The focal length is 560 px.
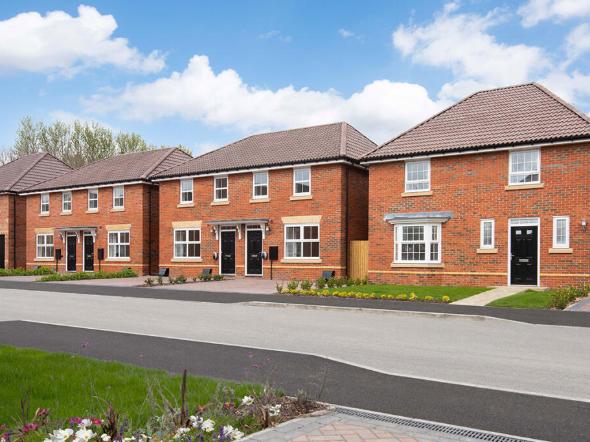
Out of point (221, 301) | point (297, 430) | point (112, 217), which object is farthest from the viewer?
point (112, 217)

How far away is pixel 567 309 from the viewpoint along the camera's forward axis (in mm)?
14308

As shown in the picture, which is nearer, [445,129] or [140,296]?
[140,296]

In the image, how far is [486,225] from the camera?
21.1m

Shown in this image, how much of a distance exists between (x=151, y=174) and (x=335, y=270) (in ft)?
44.7

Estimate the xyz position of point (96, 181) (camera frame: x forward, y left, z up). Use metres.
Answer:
(34.69, 12.15, 2.42)

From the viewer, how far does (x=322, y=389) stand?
5561 mm

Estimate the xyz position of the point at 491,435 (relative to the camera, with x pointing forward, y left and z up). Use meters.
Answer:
(4.73, -1.65, -1.81)

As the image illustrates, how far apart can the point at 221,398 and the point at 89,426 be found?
1497 mm

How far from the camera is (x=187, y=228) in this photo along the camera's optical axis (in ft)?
99.5

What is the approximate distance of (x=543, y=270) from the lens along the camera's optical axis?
19970 millimetres

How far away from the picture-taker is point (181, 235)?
101ft

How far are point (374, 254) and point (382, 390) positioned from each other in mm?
17511

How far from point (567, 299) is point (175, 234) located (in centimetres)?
2112

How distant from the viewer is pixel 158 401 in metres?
5.31

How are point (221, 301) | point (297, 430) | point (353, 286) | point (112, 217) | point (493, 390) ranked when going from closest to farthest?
point (297, 430), point (493, 390), point (221, 301), point (353, 286), point (112, 217)

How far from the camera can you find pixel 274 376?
690 centimetres

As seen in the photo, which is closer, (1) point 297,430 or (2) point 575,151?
(1) point 297,430

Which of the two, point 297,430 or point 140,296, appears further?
point 140,296

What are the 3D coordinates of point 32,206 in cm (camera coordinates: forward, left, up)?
(3844, 1785, 101)

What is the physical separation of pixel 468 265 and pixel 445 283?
116 centimetres

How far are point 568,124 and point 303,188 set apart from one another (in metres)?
11.5

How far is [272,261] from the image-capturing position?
2685 centimetres
